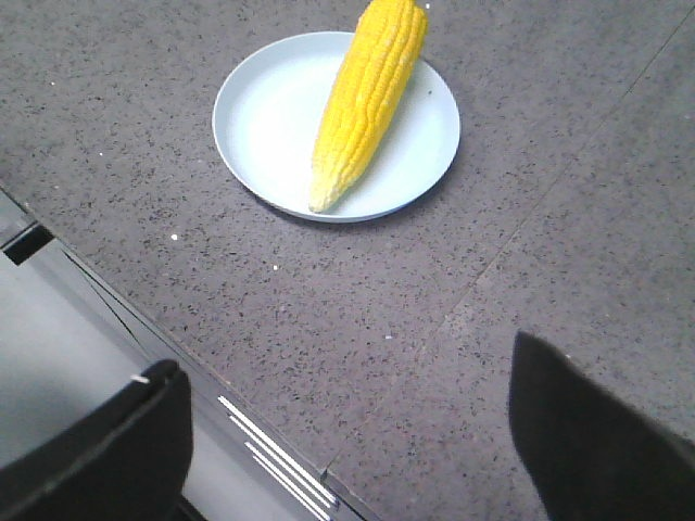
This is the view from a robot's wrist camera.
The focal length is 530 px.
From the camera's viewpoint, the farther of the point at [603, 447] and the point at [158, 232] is the point at [158, 232].
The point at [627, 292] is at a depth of 36cm.
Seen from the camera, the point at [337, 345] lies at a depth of 33cm.
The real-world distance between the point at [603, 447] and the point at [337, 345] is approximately 26cm.
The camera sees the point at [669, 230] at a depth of 39cm.
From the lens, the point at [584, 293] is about 36cm away.
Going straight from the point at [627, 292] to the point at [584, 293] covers 3cm.
